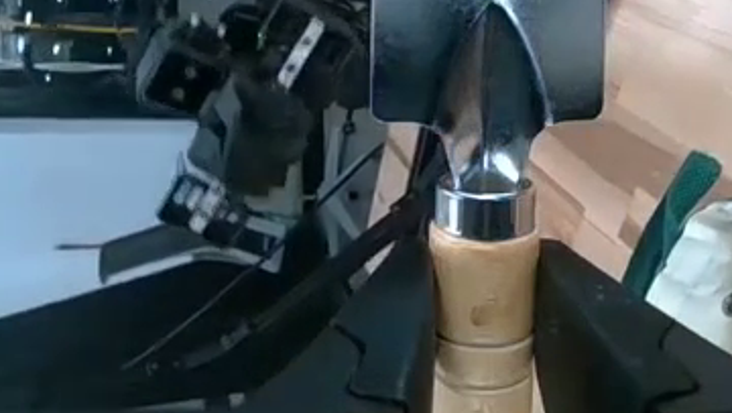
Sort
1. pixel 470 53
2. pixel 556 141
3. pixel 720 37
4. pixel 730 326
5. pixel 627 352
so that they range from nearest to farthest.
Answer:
pixel 627 352, pixel 470 53, pixel 730 326, pixel 720 37, pixel 556 141

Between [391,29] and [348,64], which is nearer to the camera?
[391,29]

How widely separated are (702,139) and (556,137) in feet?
0.491

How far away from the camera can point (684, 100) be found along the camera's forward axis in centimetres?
41.4

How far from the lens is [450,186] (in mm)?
95

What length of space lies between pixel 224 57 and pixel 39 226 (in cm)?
358.8

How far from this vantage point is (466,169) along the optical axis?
92 millimetres

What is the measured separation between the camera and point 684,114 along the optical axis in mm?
415

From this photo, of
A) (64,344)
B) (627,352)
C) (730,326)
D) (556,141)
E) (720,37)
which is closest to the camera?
(627,352)

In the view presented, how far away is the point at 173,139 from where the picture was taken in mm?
3714

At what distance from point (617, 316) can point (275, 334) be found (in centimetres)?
67.9

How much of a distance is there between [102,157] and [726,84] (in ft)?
11.900

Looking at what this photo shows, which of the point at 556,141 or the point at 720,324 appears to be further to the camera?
the point at 556,141

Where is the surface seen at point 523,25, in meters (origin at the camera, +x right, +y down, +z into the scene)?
(0.022, -0.025, 0.086)

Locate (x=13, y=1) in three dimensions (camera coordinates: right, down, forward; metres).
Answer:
(-1.670, -0.984, 3.209)

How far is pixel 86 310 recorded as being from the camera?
10.791ft

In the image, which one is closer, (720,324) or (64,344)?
(720,324)

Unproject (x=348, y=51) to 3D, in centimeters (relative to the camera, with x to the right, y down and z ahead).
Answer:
(-1.0, -9.8, 41.4)

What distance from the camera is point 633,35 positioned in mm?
451

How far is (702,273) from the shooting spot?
264 millimetres

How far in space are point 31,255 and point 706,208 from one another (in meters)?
3.917

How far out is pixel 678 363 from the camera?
6.4 cm

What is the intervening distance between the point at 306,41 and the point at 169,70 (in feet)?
0.310
